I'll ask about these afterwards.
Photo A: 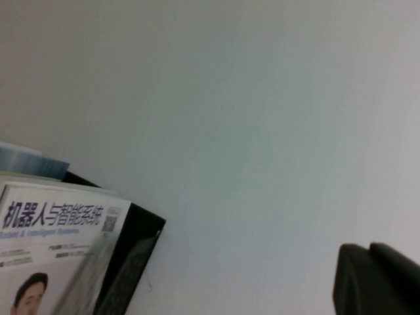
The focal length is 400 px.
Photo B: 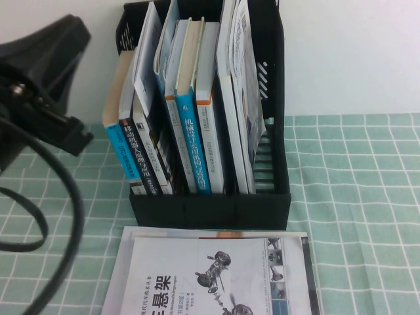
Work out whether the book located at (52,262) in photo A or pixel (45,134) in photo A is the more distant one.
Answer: Pixel (45,134) in photo A
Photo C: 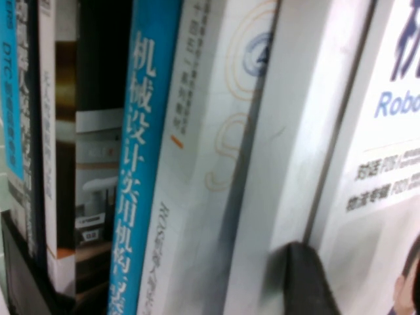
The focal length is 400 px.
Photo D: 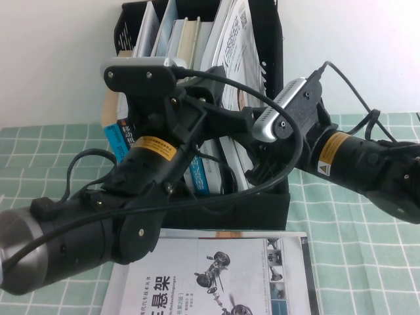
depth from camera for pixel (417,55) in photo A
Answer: 0.484 metres
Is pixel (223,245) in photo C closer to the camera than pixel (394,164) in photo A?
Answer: Yes
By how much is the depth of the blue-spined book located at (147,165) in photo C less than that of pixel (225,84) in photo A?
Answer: 0.428 metres
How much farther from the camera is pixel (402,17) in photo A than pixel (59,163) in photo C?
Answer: 0.326 metres
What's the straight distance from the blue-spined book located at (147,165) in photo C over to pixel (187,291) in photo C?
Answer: 0.038 metres
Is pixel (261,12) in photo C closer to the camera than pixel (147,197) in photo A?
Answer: Yes
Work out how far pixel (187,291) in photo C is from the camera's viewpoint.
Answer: 0.113 metres
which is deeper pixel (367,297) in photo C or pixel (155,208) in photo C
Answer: Pixel (367,297) in photo C
